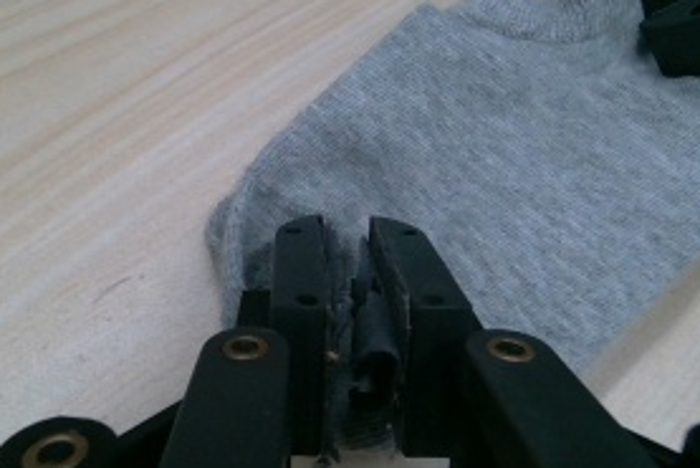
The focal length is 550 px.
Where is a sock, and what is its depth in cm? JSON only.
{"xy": [549, 150], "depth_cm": 12.4}
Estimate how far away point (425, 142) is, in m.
0.123
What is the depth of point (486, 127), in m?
0.128
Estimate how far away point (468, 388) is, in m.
0.067
